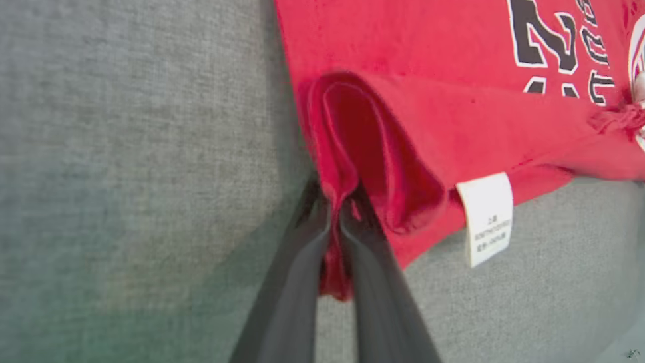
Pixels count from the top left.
[request] Estimate the true distance between the surface at <96, 276> and the surface at <631, 310>. (Unit: mm)
[reply] 449
[request] Given 240 millimeters, is the surface at <518, 352> nearer the camera than that? Reply YES or NO.
[reply] YES
[request] Depth estimate for the surface at <577, 124>, please. (Unit: mm)
[reply] 186
